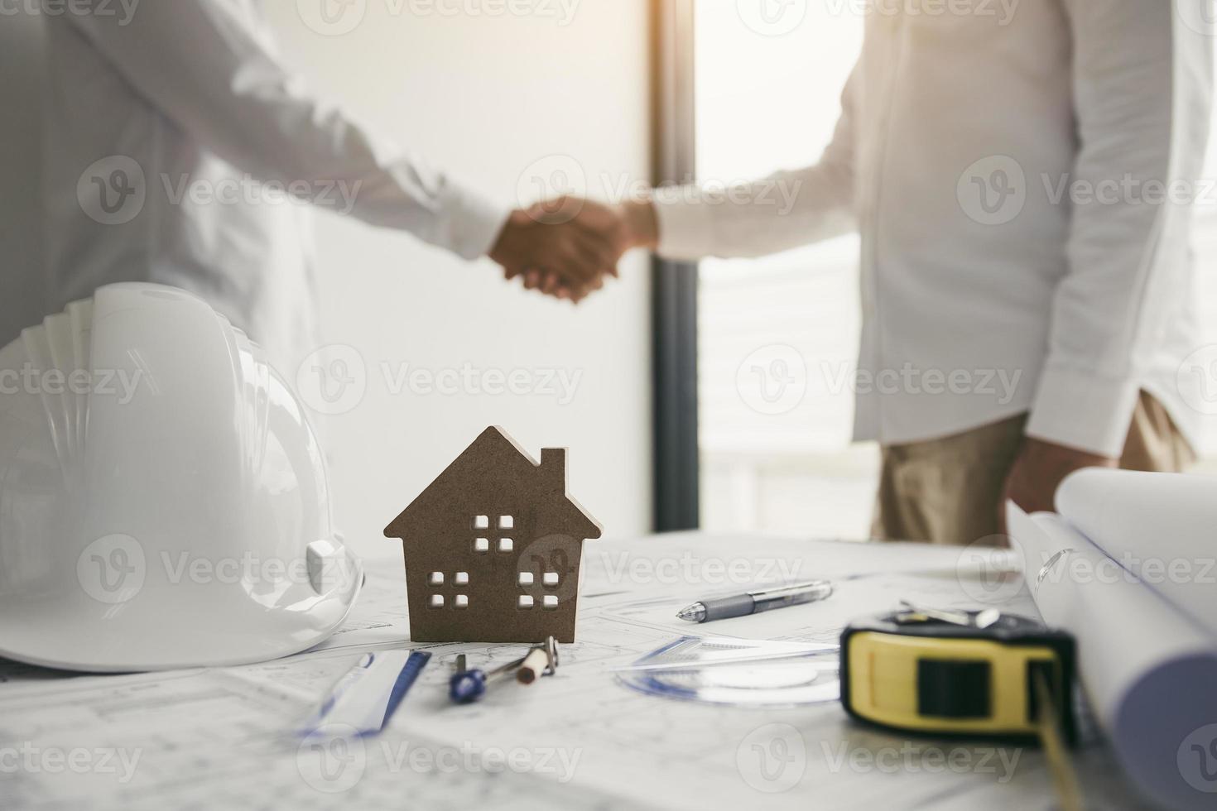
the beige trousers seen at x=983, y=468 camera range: 116.5 centimetres.
